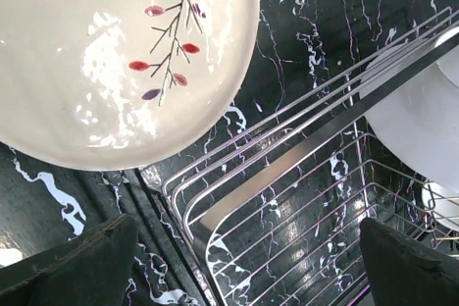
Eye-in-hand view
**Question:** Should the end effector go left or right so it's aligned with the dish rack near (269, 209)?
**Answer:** Right

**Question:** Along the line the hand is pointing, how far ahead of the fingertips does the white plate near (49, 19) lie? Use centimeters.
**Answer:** 12.2 centimeters

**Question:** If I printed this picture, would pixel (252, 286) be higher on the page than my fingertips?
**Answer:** No

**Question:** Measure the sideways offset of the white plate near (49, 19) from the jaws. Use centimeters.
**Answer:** Left by 11.5 centimeters

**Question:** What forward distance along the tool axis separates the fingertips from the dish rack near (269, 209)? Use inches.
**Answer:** 5.2 inches

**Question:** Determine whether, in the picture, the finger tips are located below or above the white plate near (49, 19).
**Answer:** Below

